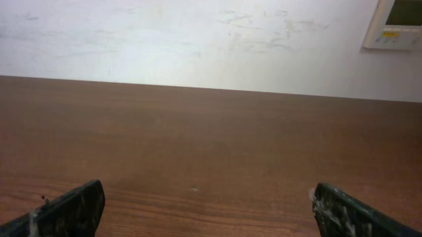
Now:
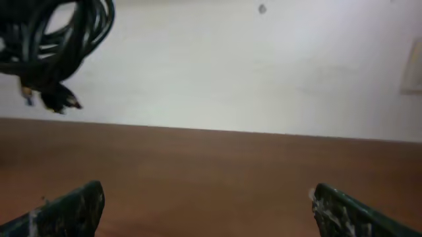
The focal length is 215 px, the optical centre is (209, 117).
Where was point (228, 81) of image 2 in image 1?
[194, 33]
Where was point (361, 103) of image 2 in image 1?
[325, 60]
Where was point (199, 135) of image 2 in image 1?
[163, 91]
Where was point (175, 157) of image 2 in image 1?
[136, 113]
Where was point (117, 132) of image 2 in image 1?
[69, 88]
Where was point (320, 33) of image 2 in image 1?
out of view
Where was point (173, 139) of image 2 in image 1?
[134, 95]
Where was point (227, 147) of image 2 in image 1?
[192, 104]
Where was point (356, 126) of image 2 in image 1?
[318, 83]
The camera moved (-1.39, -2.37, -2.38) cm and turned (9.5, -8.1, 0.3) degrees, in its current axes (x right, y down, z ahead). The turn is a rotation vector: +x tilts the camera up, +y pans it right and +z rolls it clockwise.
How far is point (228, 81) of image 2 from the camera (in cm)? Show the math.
Match in image 1: (194, 33)
Lens distortion: small
Without the rotation = (194, 33) rotated by (-9.5, 8.1, -0.3) degrees = (224, 72)
Parallax in y = 72 − 81 = -9 px, too small to triangulate
Depth by eye ≈ 60.5 cm
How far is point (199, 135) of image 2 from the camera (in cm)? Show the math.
Match in image 1: (163, 91)
Lens distortion: small
Without the rotation = (163, 91) rotated by (-9.5, 8.1, -0.3) degrees = (194, 127)
Parallax in y = 127 − 135 = -8 px, too small to triangulate
Depth by eye ≈ 63.3 cm
